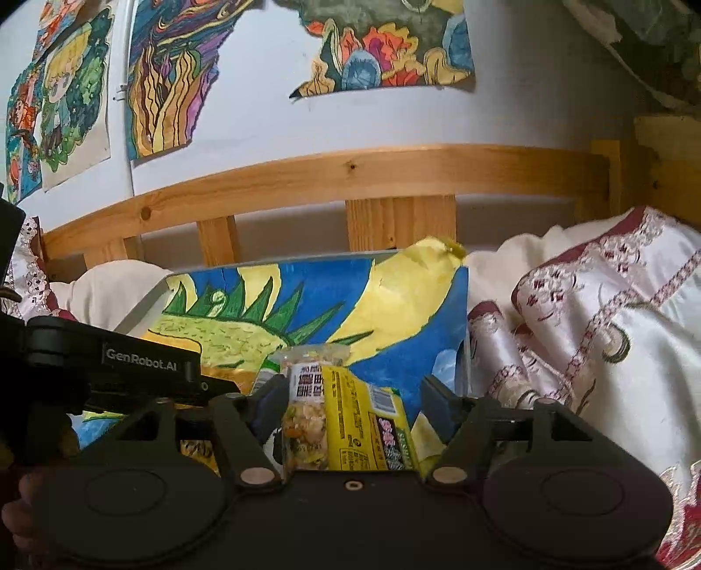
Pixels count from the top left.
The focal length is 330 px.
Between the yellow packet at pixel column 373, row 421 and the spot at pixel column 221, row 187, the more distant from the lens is the spot at pixel column 221, row 187.
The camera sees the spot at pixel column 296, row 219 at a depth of 36.1 centimetres.
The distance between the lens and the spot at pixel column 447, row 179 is 31.3 centimetres.
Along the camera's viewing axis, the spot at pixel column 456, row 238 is 34.5 centimetres out.
